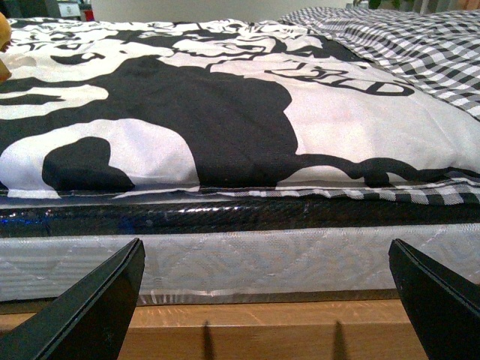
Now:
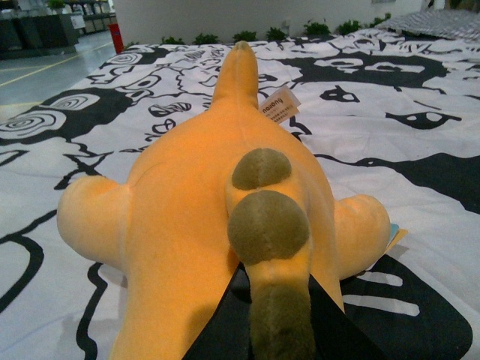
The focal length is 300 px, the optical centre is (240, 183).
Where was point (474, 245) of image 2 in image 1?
out of view
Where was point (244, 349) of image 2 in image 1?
on the gripper
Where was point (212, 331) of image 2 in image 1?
on the gripper
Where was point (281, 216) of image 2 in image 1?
out of view
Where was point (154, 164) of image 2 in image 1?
out of view
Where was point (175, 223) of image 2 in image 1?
out of view
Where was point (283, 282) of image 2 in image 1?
on the gripper
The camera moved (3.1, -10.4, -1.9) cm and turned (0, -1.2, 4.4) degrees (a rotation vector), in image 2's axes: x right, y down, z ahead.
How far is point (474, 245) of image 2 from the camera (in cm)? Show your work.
Match in image 1: out of view, so can't triangulate
Estimated depth ≈ 21.6 cm
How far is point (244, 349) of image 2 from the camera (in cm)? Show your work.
Match in image 1: it moves with the camera, so can't triangulate
Estimated depth ≈ 5.7 cm
